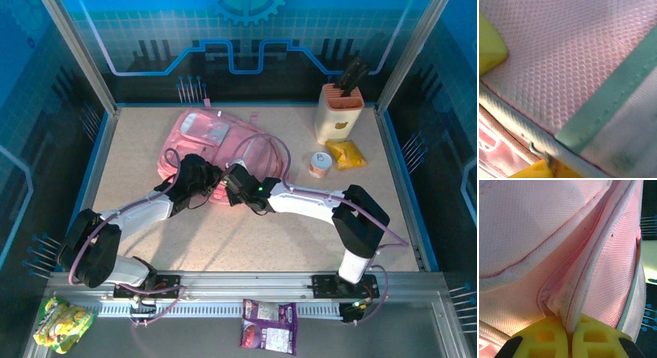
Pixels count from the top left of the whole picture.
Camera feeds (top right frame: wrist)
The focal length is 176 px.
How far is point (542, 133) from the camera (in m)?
0.06
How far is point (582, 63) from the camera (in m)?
0.07
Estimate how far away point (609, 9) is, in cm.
7.6
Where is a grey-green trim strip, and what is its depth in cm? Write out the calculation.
Position in the image: (624, 84)
Edges: (621, 63), (642, 82)
Apparent size = sqrt((642 - 621)**2 + (82 - 63)**2) = 28 px
Real size ~ 1.1 cm
Distance = focal length * real size / apparent size = 176 * 1.1 / 28 = 6.9 cm
